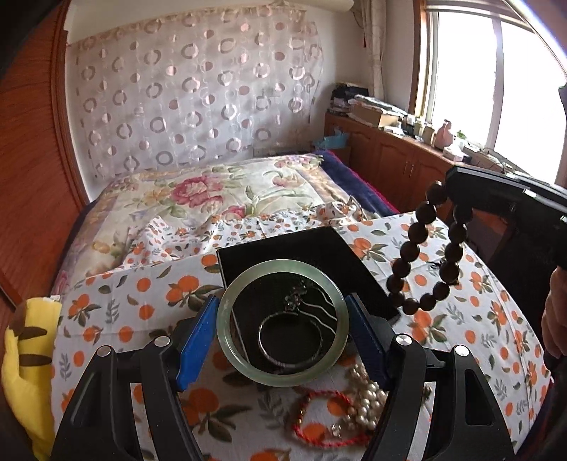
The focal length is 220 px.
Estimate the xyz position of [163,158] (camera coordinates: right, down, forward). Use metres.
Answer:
(-1.065, -0.735, 1.637)

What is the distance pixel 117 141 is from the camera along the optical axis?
1336mm

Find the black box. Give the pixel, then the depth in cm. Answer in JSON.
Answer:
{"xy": [305, 248], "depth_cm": 23.6}

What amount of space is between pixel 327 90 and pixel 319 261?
2.156 m

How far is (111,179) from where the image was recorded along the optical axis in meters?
1.502

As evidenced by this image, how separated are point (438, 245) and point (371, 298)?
0.747 feet

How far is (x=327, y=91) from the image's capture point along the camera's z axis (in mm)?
1750

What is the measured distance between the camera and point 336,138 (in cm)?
165.7

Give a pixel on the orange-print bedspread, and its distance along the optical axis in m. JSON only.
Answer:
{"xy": [142, 294], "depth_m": 0.220}

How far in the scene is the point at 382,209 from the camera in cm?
90.6

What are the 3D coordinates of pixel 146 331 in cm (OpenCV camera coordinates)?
(-14.6, 9.6, 18.6)

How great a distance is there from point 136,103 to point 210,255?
1.868 metres

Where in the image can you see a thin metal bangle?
(289,340)

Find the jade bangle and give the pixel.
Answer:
(282, 322)

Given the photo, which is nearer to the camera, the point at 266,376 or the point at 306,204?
the point at 266,376

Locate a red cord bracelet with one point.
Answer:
(319, 418)

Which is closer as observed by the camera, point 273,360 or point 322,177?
point 273,360

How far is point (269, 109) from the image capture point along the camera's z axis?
1.708 metres

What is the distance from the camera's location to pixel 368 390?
14.3 centimetres

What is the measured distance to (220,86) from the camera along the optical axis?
1438 millimetres

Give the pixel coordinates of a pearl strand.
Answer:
[365,401]

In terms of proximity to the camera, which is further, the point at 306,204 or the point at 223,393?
the point at 306,204

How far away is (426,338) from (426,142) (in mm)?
1669
